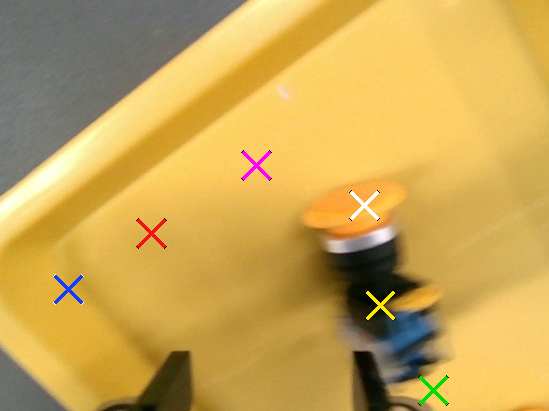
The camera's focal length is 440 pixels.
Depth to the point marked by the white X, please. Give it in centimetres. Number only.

17.3

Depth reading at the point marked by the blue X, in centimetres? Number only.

19.6

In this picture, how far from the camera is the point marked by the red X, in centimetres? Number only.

19.5

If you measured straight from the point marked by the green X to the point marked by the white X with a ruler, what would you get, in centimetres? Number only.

11.2

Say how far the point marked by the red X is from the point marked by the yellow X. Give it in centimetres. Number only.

10.3

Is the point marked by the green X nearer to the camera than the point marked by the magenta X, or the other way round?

point marked by the magenta X

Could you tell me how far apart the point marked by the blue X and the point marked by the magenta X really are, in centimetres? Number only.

10.0

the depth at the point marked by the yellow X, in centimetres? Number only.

17.3

